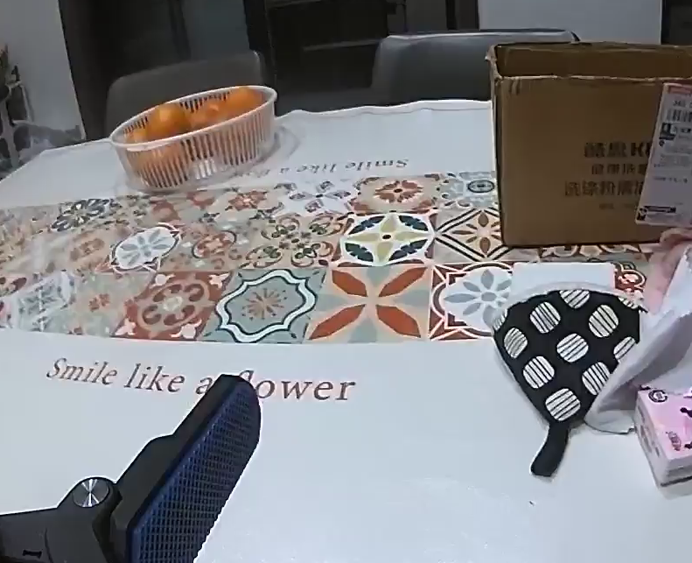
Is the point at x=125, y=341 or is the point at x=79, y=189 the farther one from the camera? The point at x=79, y=189
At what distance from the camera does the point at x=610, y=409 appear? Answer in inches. Around 10.6 inches
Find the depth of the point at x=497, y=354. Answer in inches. Around 13.6 inches
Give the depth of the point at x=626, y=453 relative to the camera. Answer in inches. Around 10.1 inches
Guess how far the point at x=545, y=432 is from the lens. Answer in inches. Around 11.2 inches
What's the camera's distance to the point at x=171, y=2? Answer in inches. Around 67.9 inches
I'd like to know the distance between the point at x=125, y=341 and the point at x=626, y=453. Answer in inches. Around 15.1 inches
